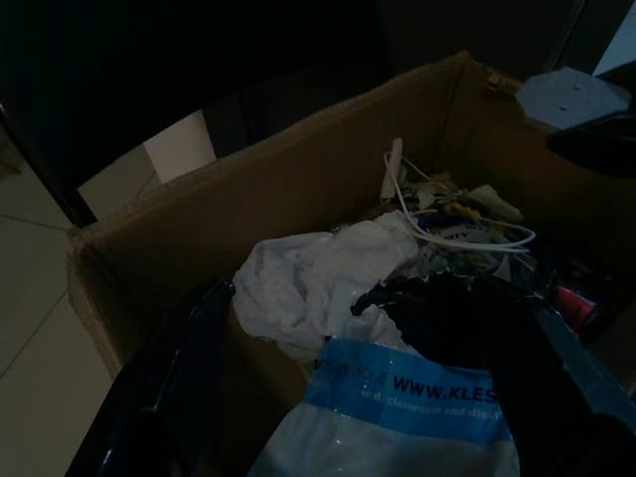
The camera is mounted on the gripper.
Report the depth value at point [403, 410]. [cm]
30.8

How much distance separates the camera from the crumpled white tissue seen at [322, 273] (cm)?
39.3

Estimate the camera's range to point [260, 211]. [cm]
41.2

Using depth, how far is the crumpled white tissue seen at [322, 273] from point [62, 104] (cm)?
27.7

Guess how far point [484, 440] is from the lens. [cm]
27.9

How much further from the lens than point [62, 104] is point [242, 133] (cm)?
45.9

